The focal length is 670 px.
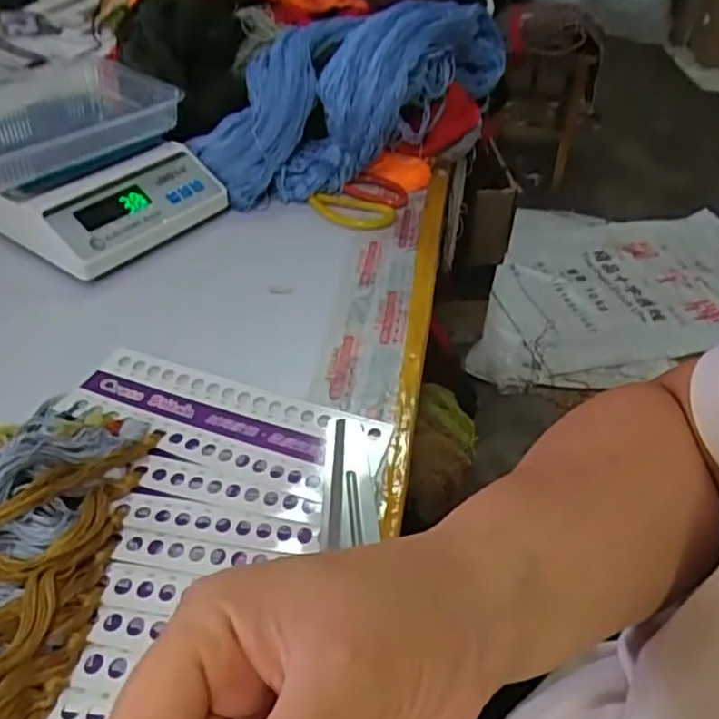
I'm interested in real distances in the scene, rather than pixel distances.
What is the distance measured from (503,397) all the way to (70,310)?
0.952m

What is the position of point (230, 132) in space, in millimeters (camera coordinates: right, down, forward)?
(-140, -245, 722)

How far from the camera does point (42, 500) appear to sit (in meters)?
0.402

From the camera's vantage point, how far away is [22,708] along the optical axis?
33.9cm

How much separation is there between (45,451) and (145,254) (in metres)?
0.272

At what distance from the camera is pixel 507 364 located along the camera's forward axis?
4.718ft

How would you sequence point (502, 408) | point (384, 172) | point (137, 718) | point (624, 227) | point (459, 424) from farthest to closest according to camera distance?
1. point (624, 227)
2. point (502, 408)
3. point (459, 424)
4. point (384, 172)
5. point (137, 718)

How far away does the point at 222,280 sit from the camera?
644 millimetres

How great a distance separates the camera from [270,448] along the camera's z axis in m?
0.492

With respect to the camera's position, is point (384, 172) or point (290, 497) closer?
point (290, 497)

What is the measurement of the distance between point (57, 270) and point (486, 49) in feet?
1.838

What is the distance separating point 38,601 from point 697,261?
182.6 centimetres

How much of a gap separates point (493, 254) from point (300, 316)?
778 mm

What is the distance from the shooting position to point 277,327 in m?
0.641

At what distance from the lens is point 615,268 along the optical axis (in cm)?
173.3

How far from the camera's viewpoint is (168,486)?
460 millimetres

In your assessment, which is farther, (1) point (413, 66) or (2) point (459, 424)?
(2) point (459, 424)

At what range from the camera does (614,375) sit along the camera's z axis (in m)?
1.452

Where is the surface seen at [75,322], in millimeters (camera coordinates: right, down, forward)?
(-262, -34, 617)

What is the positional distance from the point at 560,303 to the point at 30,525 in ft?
4.603

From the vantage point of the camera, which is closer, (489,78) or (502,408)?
(489,78)

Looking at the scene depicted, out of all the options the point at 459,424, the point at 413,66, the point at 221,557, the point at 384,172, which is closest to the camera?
the point at 221,557

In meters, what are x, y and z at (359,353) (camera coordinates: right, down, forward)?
(0.000, -0.005, 0.576)
